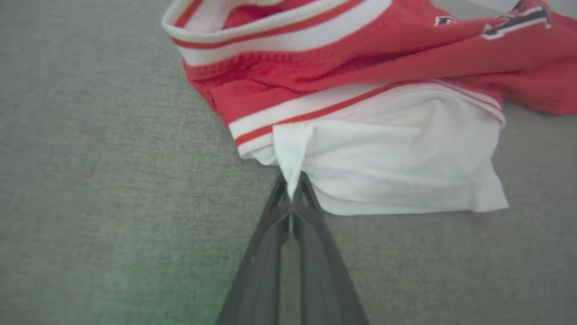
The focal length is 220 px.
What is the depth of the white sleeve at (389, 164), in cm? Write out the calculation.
Physical size ≈ 6.1 cm
Edges: (388, 95), (391, 213)
Size in the image = √((391 − 388)² + (213 − 95)²) = 118 px
Distance = focal length × physical size / size in the image = 220 × 6.1 / 118 = 11.4 cm
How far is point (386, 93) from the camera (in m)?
0.115
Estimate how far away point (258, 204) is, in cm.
10.1
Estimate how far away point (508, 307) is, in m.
0.102
